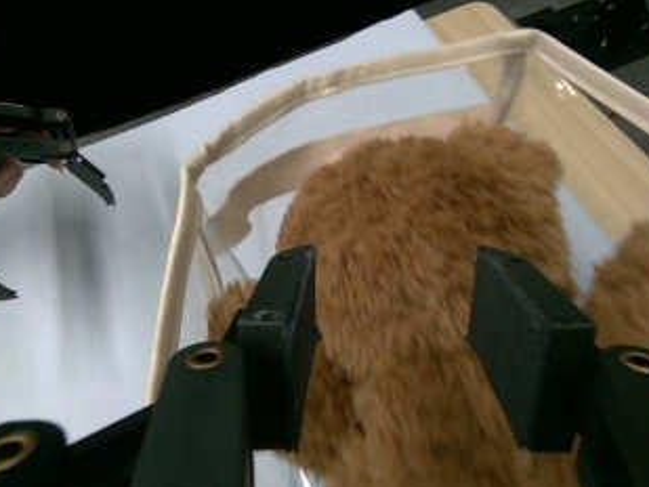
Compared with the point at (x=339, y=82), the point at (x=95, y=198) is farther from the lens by 23.3 cm.
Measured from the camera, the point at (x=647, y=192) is 36.6 cm away.
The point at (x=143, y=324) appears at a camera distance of 37.8 cm.
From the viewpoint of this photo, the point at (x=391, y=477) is 14.5 cm away.
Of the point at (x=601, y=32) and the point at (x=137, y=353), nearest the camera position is the point at (x=137, y=353).
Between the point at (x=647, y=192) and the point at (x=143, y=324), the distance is 43.1 cm.
